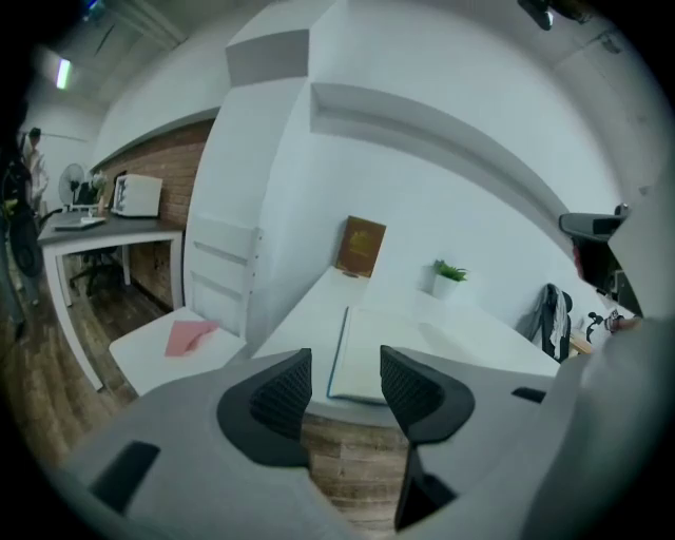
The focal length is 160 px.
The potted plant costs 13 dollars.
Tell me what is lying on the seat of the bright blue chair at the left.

The chair at the left is white, not blue, and a pinkish-red piece of cloth or paper is lying on its seat.

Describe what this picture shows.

A fisheye view past two black gripper fingers shows a white table with an open book, an upright brown book and a small potted plant, beside a white chair in a room with a wooden floor.

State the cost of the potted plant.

13 dollars

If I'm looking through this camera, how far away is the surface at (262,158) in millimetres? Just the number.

469

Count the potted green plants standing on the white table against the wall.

There is one potted green plant on the white table.

